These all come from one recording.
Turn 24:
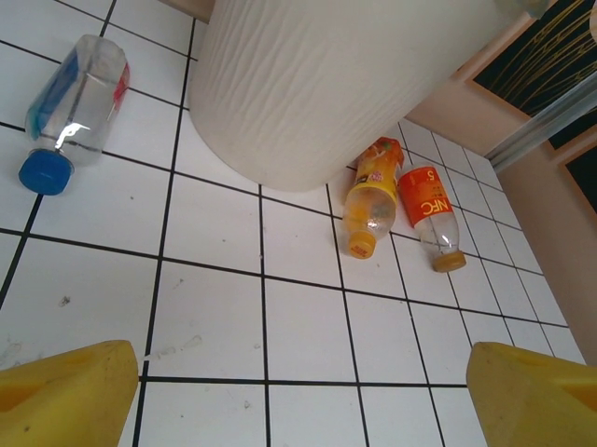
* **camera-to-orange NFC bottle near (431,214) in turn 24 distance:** 20.1 in
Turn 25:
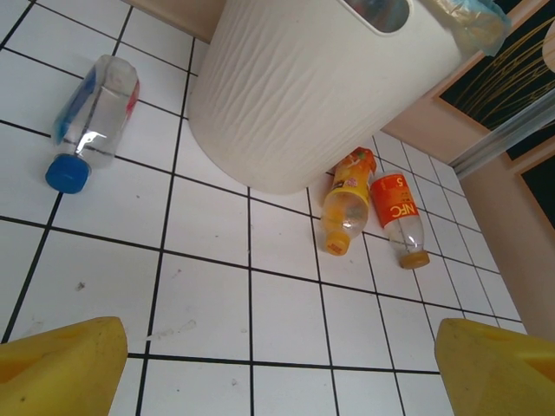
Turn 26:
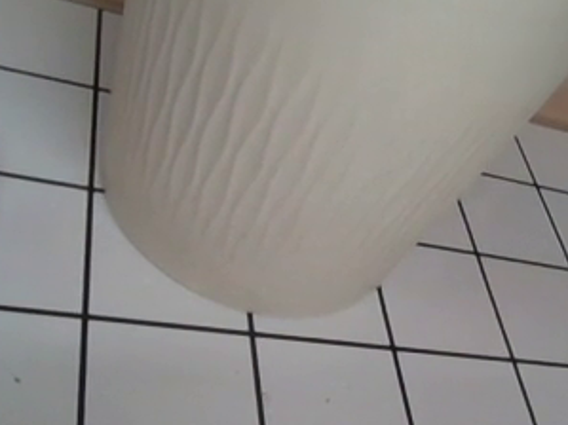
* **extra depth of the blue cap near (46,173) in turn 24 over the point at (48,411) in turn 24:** 8.2 in
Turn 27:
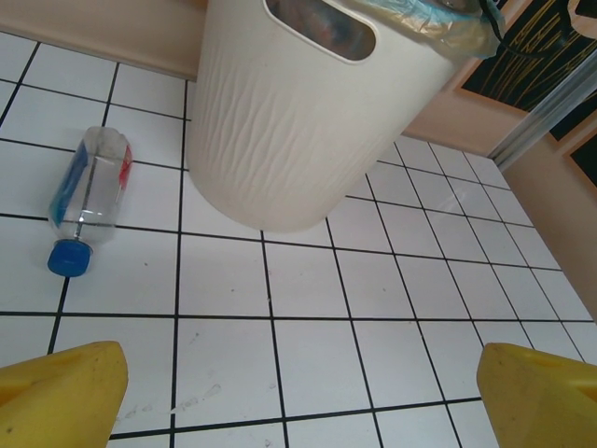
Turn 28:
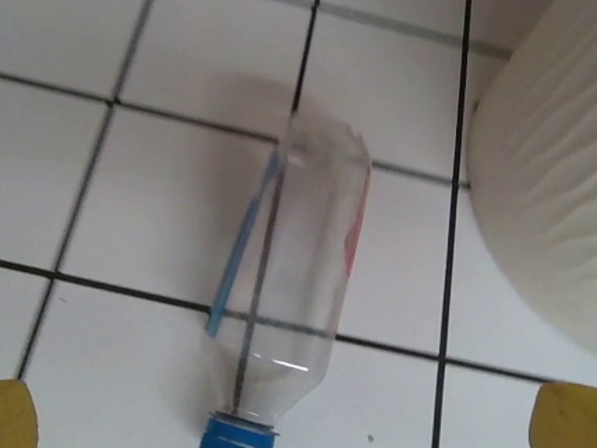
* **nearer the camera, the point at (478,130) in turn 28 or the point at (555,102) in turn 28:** The point at (555,102) in turn 28
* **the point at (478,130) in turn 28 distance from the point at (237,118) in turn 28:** 5.4 in
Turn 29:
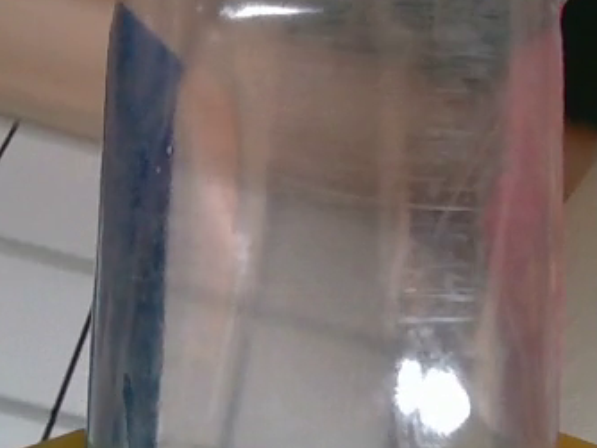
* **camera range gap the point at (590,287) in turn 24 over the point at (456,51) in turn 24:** 15.2 in
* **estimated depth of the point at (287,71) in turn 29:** 3.2 in
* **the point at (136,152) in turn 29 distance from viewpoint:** 3.1 in
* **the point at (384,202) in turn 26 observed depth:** 15.5 in
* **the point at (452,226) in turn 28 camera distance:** 12.3 in
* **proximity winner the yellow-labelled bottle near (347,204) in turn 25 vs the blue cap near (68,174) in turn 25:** The blue cap
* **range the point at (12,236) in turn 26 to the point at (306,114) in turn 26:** 8.0 in
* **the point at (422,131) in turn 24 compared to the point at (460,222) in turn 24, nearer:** The point at (460,222) in turn 24
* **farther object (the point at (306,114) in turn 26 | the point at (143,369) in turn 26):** The point at (143,369) in turn 26
